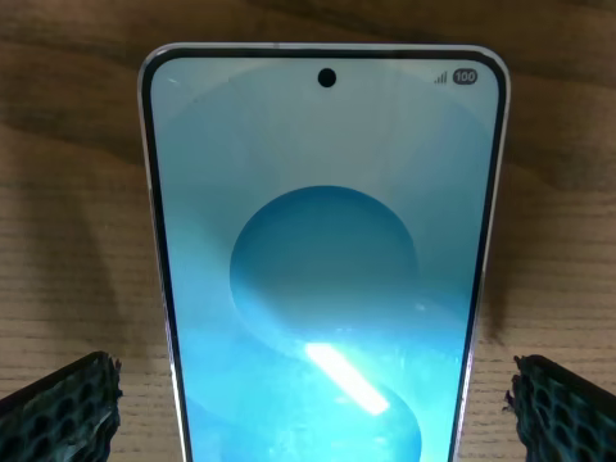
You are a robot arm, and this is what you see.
Operator: I want to know how far the surface at (540, 63) is from the surface at (485, 354). Use inches.
Robot: 2.8
Operator: Which of the surface at (117, 69) or the surface at (485, 354) is the shorter distance from the camera?
Robot: surface at (117, 69)
Operator: Determine the distance from the surface at (185, 117) to the surface at (470, 259). Use inches.
Robot: 2.6
Operator: Quick one: depth of the surface at (470, 259) in inches?
Robot: 3.7
Operator: What's the as-the-crow-flies distance from the surface at (117, 69) to the surface at (100, 381) in inches?
Robot: 2.5
Operator: Estimate the camera's range to the surface at (100, 381). Use inches.
Robot: 3.5
Operator: Find the distance between the surface at (185, 117) and the camera. Use inches.
Robot: 3.1
Operator: the depth at the surface at (207, 377) in inches?
Robot: 3.8
